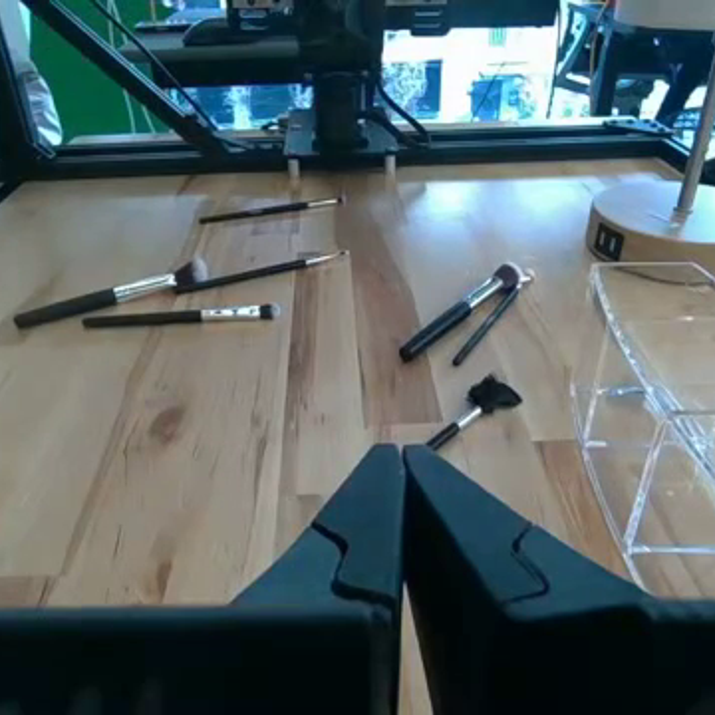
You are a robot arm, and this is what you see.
In the photo, does the small brush near (491, 396) appear to the left of the hand?
a. No
b. Yes
=> a.
Distance of the small brush near (491, 396) from the lens?
a. 16.7 cm
b. 79.5 cm
c. 36.4 cm
=> c.
